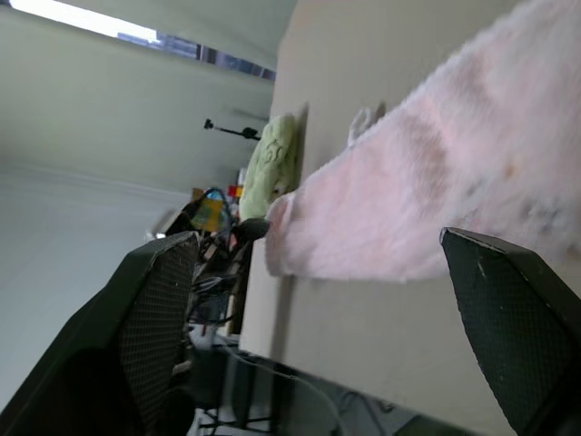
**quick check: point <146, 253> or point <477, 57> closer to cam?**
point <146, 253>

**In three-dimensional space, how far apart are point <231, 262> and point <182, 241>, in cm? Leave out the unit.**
34.2

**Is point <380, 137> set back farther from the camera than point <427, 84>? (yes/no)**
yes

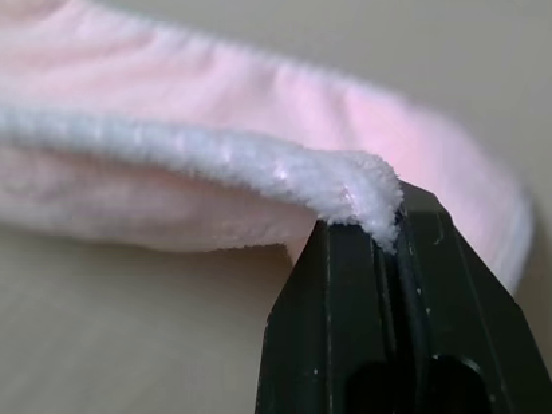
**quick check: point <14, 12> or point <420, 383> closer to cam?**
point <420, 383>

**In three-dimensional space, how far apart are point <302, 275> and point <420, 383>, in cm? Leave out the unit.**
2.0

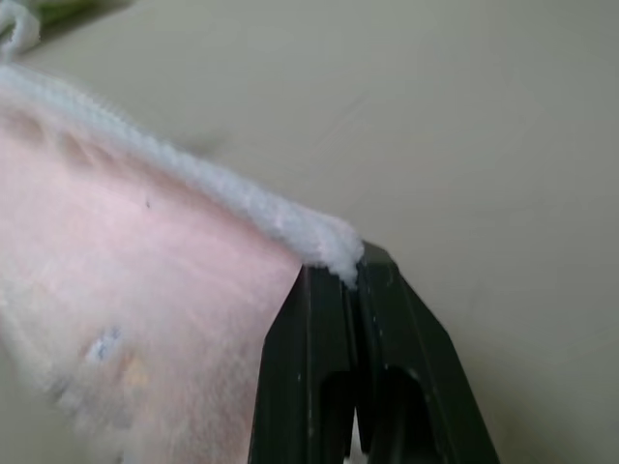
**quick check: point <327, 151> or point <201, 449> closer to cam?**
point <201, 449>

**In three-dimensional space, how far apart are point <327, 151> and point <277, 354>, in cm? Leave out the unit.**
19.2

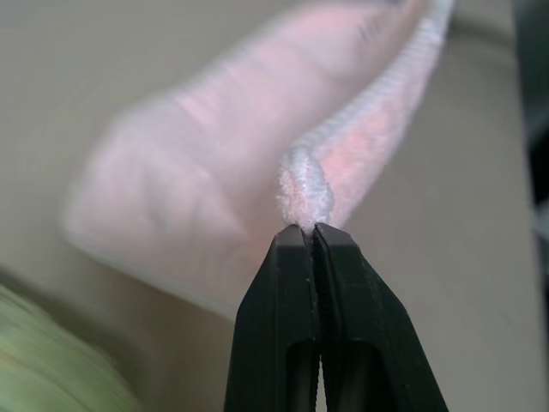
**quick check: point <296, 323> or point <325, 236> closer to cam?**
point <296, 323>

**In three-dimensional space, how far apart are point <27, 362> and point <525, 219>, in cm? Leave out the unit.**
34.0

